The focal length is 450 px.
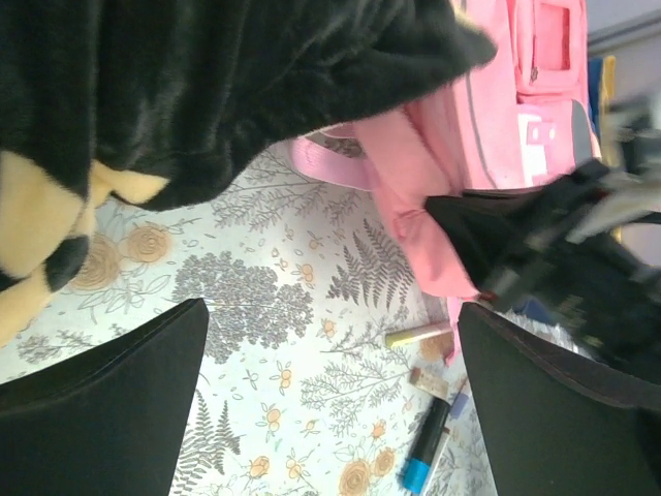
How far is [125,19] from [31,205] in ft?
0.248

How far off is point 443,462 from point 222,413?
30.5 cm

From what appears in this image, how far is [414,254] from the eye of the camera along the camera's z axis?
351 mm

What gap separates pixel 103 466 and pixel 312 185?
34.6 centimetres

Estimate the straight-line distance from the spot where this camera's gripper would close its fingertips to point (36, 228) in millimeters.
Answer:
124

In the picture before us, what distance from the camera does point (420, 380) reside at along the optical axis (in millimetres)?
487

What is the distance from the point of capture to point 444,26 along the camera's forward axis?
270mm

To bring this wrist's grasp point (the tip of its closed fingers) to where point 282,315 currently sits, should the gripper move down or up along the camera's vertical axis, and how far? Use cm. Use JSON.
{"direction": "down", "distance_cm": 4.0}

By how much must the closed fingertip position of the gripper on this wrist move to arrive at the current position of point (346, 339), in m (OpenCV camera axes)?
(0.015, 0.070, 0.290)

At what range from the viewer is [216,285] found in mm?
359

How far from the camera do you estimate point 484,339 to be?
12.3cm

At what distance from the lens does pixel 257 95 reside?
258 mm

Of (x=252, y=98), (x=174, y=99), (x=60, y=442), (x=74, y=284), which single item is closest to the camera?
(x=60, y=442)

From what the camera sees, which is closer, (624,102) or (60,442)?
(60,442)

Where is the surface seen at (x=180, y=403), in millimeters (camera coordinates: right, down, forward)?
(-42, 44, 125)

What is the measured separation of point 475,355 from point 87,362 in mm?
102

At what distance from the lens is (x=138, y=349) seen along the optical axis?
9.9cm

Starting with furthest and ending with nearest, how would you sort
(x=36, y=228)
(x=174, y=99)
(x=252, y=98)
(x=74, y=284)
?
1. (x=74, y=284)
2. (x=252, y=98)
3. (x=174, y=99)
4. (x=36, y=228)

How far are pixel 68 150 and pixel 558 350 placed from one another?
0.555 feet

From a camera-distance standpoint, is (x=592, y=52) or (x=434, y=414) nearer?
(x=434, y=414)

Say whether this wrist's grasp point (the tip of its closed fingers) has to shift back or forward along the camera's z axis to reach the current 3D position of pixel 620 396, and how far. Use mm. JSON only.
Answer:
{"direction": "back", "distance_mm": 79}

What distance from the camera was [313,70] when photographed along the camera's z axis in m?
0.264

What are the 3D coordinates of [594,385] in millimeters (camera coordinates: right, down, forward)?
(47, 25, 77)

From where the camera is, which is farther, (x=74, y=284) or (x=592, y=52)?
(x=592, y=52)

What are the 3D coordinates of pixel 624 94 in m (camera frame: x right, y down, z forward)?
(0.504, -0.263, 0.744)

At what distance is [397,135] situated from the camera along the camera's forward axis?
0.986 ft

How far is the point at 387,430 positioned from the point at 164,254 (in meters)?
0.300
